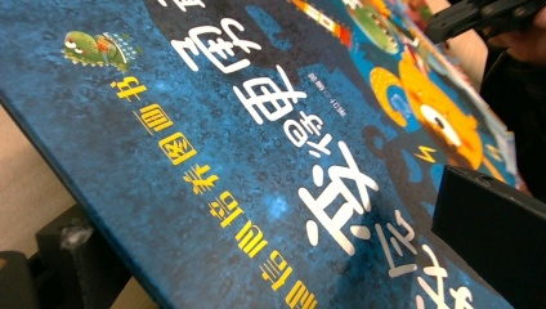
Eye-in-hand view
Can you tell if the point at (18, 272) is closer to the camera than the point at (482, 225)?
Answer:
yes
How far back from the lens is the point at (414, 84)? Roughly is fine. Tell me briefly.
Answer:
18 cm from the camera.
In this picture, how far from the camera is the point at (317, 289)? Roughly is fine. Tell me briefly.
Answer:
Looks like 7 cm.
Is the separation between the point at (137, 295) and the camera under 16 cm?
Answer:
yes
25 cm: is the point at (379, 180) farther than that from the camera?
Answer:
no
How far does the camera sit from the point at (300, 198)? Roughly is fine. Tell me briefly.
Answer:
8 cm from the camera.
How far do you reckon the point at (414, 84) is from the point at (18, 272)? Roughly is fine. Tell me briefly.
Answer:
Estimated: 20 cm.
